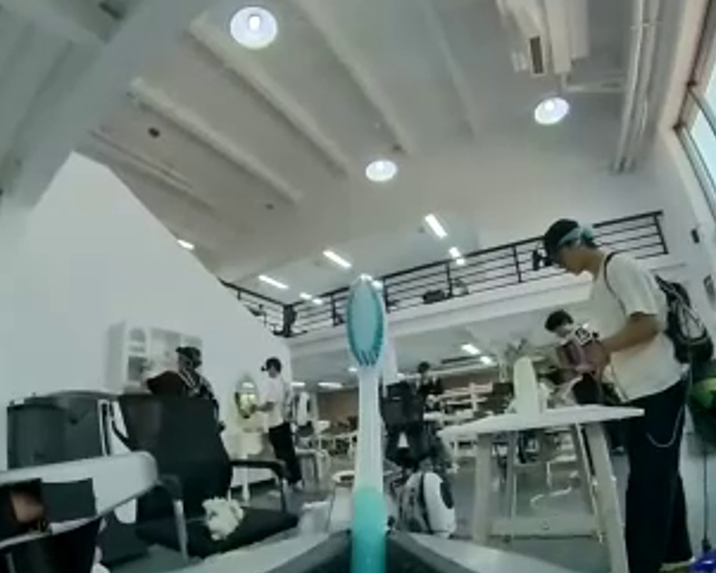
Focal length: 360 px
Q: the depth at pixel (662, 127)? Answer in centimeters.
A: 411.5
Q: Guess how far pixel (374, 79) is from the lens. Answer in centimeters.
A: 536.7
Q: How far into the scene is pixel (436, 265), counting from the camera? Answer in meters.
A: 6.648
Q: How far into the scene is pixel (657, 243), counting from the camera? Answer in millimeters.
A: 4665
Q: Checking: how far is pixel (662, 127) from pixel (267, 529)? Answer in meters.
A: 6.418
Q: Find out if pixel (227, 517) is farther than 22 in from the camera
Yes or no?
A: Yes
